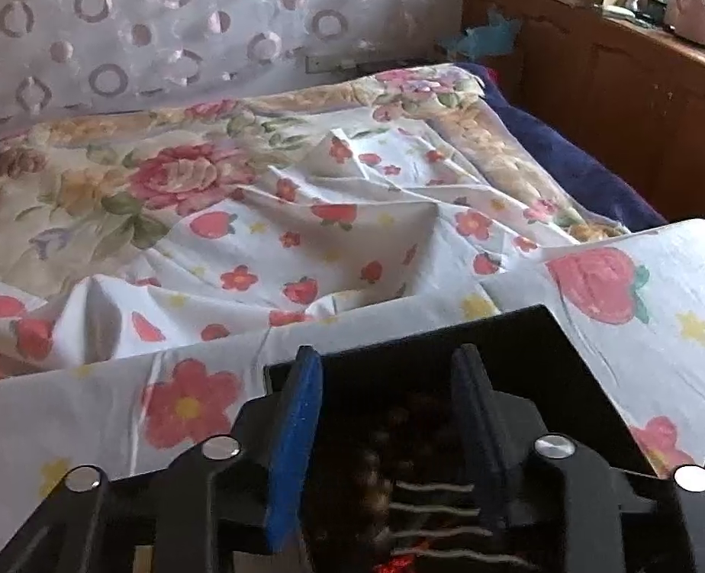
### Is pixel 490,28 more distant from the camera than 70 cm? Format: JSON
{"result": true}

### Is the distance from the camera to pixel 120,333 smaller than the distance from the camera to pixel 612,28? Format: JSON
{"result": true}

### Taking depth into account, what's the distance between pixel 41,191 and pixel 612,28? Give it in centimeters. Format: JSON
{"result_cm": 166.2}

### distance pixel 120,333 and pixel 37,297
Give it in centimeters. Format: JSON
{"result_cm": 26.7}

